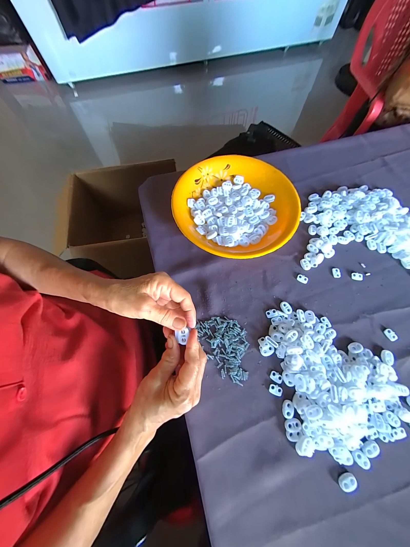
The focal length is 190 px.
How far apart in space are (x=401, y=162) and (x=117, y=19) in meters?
1.998

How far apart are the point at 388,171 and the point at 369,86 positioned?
1.948 feet

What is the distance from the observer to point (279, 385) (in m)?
0.281

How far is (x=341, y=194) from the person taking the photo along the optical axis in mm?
408

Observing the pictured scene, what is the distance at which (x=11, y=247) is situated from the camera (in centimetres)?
27.0

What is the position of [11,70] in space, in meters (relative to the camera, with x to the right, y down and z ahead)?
(-1.705, -1.792, 1.653)

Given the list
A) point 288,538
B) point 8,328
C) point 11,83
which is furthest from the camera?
point 11,83

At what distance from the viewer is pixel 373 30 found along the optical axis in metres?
0.639

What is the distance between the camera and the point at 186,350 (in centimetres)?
22.3

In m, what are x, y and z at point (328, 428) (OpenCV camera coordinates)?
(0.167, 0.209, 0.252)

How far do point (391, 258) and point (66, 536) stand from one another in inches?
23.94

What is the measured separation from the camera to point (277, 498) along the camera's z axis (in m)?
0.238

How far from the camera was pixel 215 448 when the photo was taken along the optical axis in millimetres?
256

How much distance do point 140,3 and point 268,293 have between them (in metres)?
2.143

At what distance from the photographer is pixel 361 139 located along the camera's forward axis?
490 mm

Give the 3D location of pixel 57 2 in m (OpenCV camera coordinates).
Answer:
(-0.962, -1.763, 1.217)

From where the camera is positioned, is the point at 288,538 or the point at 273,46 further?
the point at 273,46

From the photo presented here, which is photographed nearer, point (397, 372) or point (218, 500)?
point (218, 500)

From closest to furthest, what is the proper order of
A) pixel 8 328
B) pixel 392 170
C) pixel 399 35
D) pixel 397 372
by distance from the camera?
1. pixel 8 328
2. pixel 397 372
3. pixel 392 170
4. pixel 399 35

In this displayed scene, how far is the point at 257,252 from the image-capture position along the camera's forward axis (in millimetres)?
324

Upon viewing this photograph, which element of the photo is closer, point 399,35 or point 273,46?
point 399,35

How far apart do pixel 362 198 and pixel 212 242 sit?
13.40 inches

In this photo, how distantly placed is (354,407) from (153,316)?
302mm
